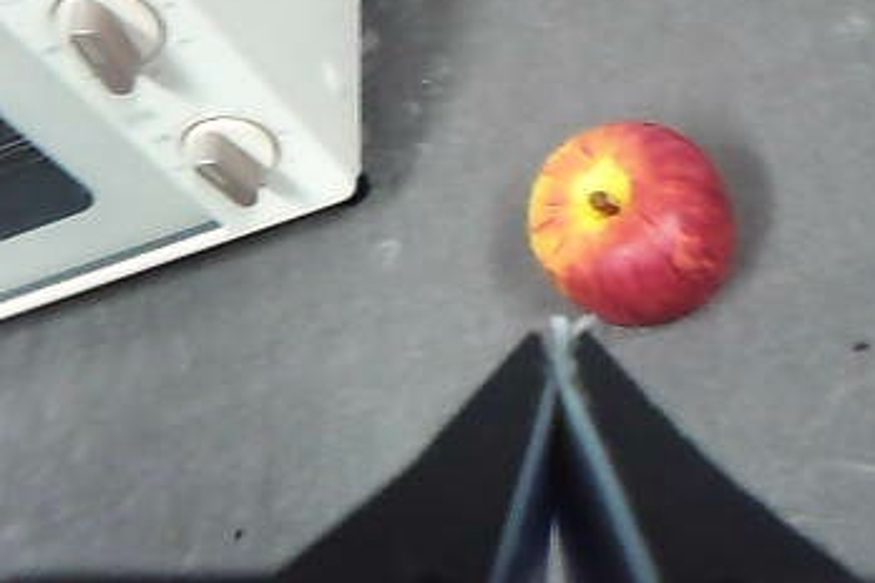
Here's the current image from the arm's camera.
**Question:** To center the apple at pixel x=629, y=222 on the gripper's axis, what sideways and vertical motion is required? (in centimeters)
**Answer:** right: 2.4 cm, down: 9.6 cm

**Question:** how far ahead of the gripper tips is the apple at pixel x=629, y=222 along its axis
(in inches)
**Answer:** around 9.4 in

